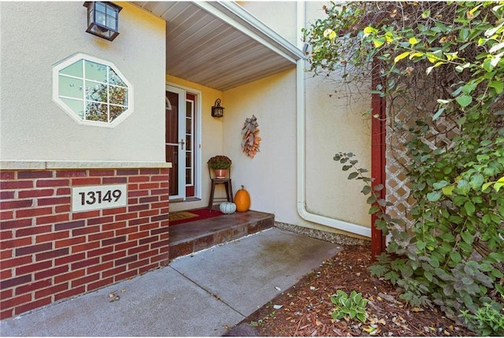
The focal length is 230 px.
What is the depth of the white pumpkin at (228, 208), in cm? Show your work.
Edges: (219, 207), (236, 207)
Real size ≈ 28.9 cm
Size in pixels = 236 - 219 = 17 px
Distance from the camera = focal length * real size / size in pixels = 230 * 28.9 / 17 = 391.0 cm
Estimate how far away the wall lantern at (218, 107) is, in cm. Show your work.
Edges: (218, 98), (217, 118)
Real size ≈ 38.6 cm
Size in pixels = sqrt((218 - 217)^2 + (118 - 98)^2) = 20 px
Distance from the camera = focal length * real size / size in pixels = 230 * 38.6 / 20 = 443.9 cm
